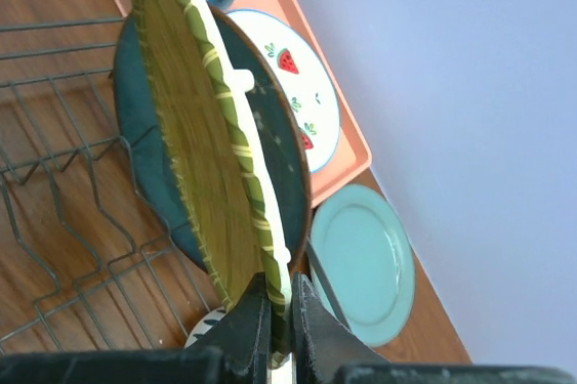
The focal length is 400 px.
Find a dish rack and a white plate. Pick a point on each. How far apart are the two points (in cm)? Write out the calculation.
Dish rack: pixel (67, 263), depth ≈ 32.5 cm
White plate: pixel (301, 74), depth ≈ 51.6 cm
Offset across the image ≈ 30.1 cm
Depth offset = 51.6 - 32.5 = 19.1 cm
Straight-line distance = √(offset across the image² + depth offset²) = √(30.1² + 19.1²) = 35.6 cm
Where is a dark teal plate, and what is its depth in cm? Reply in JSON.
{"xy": [135, 110], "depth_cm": 31.6}
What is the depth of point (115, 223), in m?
0.351
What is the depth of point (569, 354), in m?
0.603
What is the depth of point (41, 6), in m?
0.349
